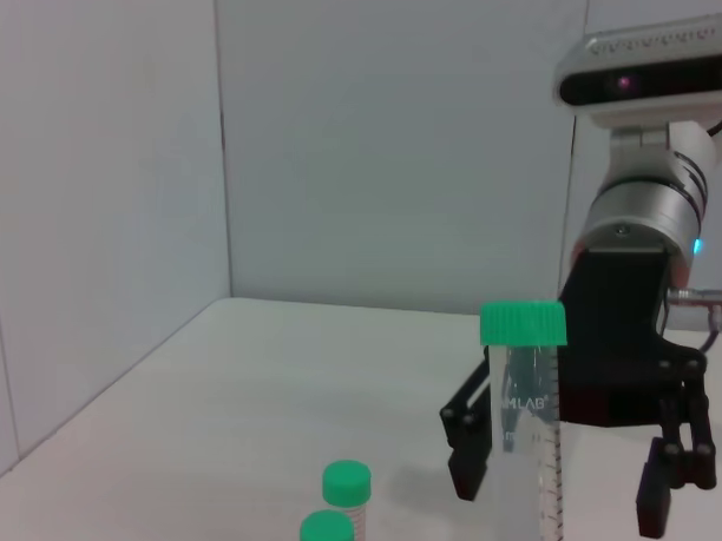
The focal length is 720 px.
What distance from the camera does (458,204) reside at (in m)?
0.802

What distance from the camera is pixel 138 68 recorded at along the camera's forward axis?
639 millimetres

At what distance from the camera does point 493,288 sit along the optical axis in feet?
2.715

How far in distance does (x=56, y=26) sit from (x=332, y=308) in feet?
1.441

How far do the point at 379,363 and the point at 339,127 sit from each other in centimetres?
27.2

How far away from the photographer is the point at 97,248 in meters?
0.601

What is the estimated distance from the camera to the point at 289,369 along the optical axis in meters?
0.688

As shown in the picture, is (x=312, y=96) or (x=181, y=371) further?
(x=312, y=96)

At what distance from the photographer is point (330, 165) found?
2.680 ft

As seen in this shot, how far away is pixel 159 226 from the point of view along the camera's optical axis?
705mm

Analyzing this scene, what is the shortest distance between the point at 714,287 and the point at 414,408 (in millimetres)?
395

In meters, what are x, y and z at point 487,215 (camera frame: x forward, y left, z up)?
(0.800, -0.140, 0.062)

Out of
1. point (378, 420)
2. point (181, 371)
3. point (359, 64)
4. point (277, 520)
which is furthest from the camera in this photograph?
point (359, 64)

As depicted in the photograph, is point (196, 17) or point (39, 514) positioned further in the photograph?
point (196, 17)

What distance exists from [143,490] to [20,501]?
7.9cm

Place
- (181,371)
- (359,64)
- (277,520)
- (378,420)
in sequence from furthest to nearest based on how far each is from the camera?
1. (359,64)
2. (181,371)
3. (378,420)
4. (277,520)

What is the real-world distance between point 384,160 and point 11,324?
17.03 inches

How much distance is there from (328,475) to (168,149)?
0.480m

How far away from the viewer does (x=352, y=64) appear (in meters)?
0.773

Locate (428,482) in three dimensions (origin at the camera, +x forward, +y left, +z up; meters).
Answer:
(0.513, -0.048, -0.151)

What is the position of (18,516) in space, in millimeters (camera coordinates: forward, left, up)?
(467, 222, -160)

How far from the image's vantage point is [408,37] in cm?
75.2

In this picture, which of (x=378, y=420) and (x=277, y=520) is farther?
(x=378, y=420)
